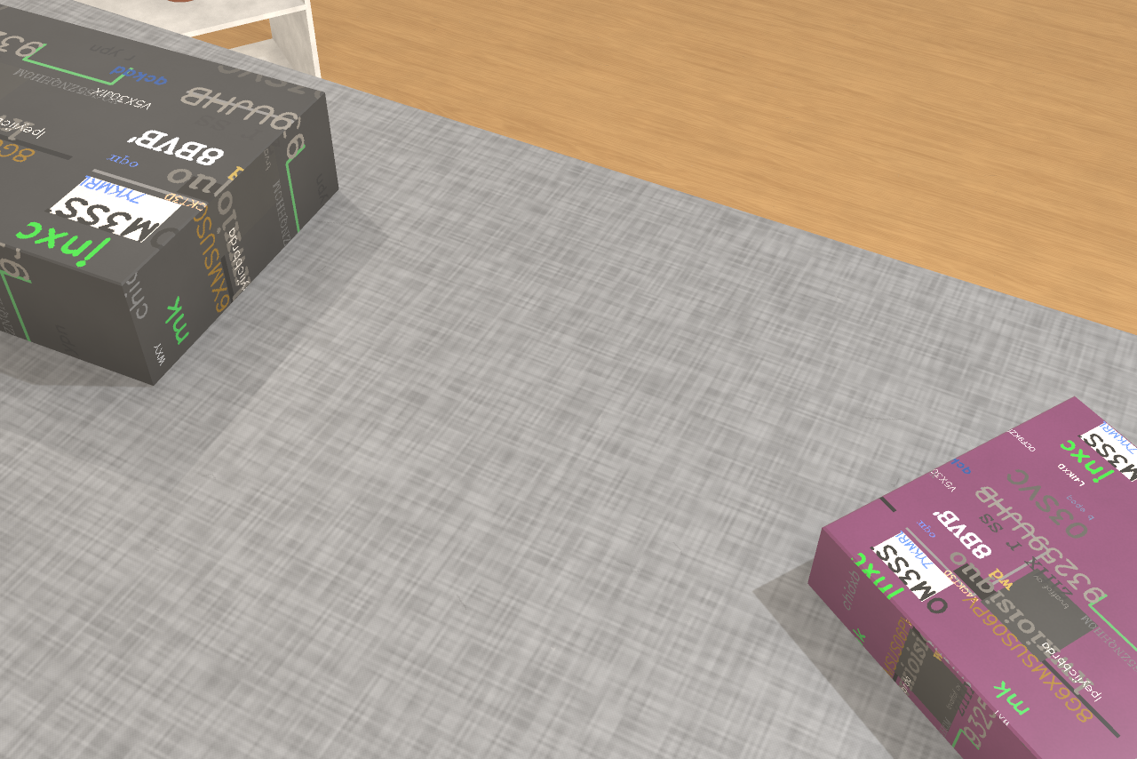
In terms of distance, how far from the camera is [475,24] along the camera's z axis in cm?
229.1

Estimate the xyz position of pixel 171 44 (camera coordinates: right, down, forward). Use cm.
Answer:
(-23.1, -19.5, 73.1)

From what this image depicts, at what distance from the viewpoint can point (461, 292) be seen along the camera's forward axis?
1.913 feet

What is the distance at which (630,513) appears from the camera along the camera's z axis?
493mm

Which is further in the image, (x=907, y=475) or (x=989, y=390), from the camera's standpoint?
(x=989, y=390)

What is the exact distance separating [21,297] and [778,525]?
0.330 m

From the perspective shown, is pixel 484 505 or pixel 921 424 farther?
pixel 921 424

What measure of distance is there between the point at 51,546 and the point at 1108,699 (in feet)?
1.242

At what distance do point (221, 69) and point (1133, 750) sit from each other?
0.484 meters

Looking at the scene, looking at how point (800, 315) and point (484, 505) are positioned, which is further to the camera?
point (800, 315)

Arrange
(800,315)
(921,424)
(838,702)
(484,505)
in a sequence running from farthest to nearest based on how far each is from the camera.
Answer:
(800,315) → (921,424) → (484,505) → (838,702)

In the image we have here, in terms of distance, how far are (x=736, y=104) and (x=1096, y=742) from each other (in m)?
1.830

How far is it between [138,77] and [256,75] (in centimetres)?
5.6

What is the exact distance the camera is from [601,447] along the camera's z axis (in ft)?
1.697

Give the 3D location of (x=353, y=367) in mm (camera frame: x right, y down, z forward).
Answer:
(-94, -5, 548)

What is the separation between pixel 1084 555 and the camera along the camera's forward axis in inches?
17.24

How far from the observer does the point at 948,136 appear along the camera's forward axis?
2064mm

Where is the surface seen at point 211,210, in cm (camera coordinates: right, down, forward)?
(-15.3, -7.2, 53.8)

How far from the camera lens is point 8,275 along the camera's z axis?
20.72 inches

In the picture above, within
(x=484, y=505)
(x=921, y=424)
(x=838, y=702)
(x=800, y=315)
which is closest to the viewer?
(x=838, y=702)

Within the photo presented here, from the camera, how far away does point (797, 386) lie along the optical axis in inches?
21.40

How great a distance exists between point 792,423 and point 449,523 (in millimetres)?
151

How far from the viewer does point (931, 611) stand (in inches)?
16.58
